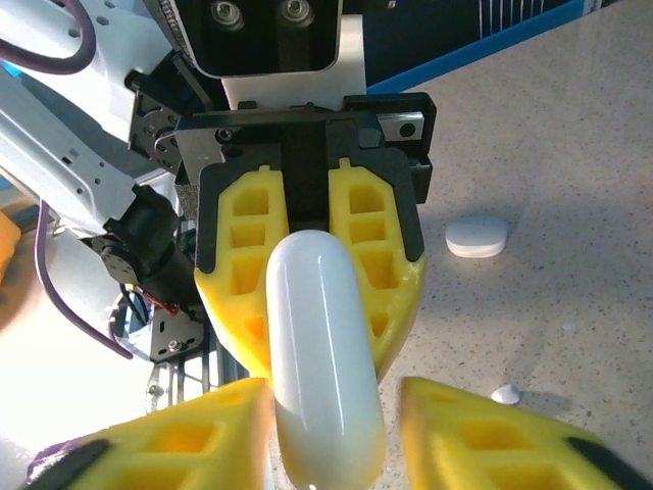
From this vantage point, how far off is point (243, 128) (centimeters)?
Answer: 13.8 cm
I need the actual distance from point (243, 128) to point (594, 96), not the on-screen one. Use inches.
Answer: 21.6 in
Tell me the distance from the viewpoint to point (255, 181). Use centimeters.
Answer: 12.4 cm
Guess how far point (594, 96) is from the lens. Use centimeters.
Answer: 50.9 cm
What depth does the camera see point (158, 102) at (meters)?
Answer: 0.227 m
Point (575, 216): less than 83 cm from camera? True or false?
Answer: True
